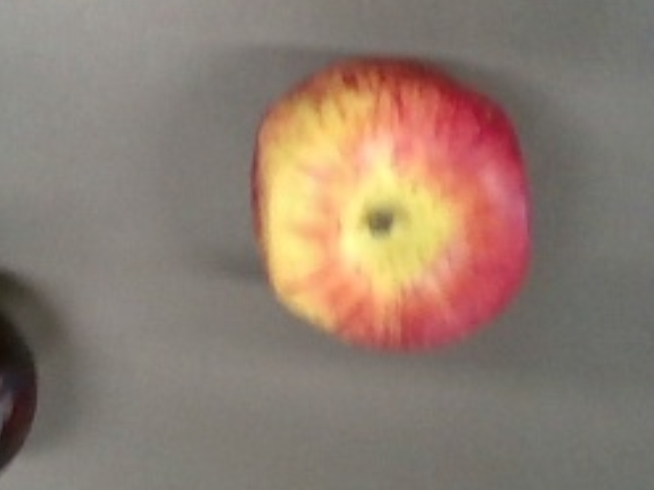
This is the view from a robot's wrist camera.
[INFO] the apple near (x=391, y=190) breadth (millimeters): 64
